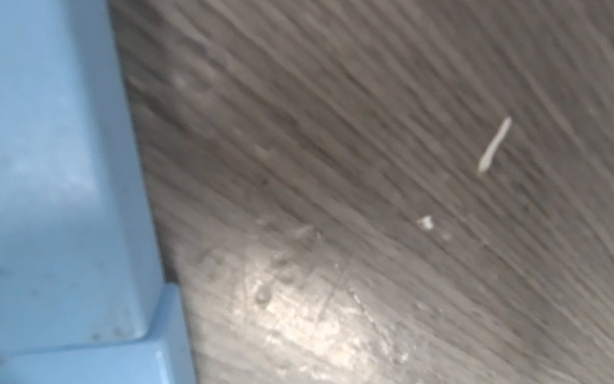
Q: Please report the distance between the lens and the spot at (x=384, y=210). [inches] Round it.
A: 3 inches
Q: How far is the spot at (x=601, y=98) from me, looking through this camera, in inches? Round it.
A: 3 inches
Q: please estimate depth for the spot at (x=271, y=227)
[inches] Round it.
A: 3 inches
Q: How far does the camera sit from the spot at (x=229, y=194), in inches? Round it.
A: 3 inches
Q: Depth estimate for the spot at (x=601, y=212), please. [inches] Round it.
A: 3 inches
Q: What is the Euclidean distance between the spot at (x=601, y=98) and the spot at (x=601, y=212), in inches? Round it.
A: 1 inch
